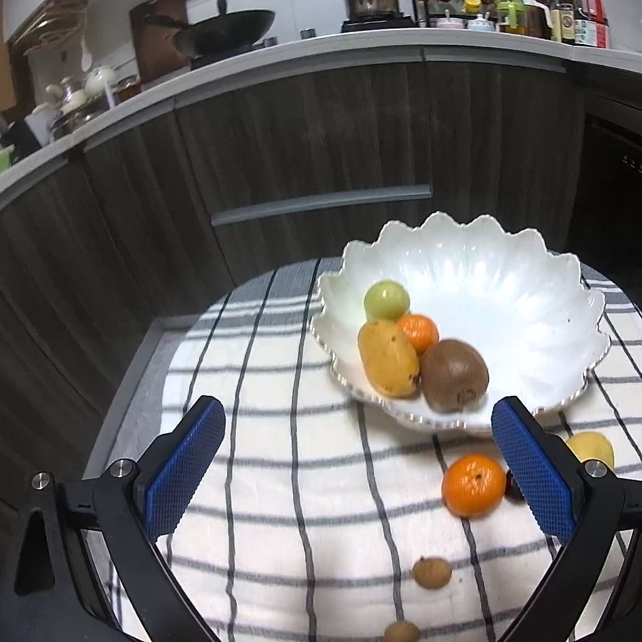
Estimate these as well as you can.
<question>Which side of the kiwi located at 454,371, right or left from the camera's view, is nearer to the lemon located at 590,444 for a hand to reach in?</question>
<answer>Right.</answer>
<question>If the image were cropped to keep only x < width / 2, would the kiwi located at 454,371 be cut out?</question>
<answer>Yes.</answer>
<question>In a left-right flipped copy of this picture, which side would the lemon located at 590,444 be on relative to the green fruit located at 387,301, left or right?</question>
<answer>Left.</answer>
